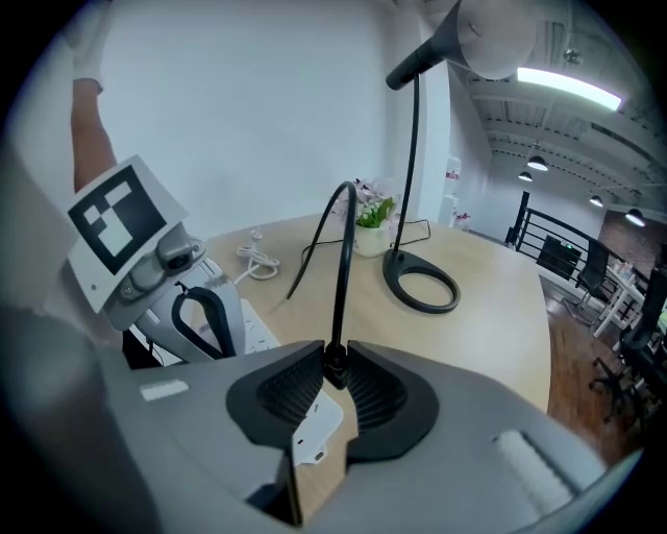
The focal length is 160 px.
What depth does the camera see the point at (x=335, y=372) at? In millimetres, please.
Answer:
96
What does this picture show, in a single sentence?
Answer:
It shows a gripper's view of a wooden table with a black lamp and a potted flower arrangement, in a bright office space.
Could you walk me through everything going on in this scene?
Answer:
A gripper with black fingers reaches over a light wooden table, holding a black cable or cord-like loop, with a black desk lamp, a pot of pale flowers and a coiled white cord nearby. On the left, a person's arm is next to another device that carries a black and white square marker. Behind the table there is a white wall and, to the right, an open office with hanging lights, dark chairs and a wooden floor.
Is it the case that the surface at (x=455, y=153) is closer to the camera than the surface at (x=437, y=342)? (yes/no)
Answer:
no
Is the surface at (x=190, y=280) more in the foreground than the surface at (x=466, y=275)? (yes/no)
Answer:
yes
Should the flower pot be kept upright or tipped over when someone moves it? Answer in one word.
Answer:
Upright
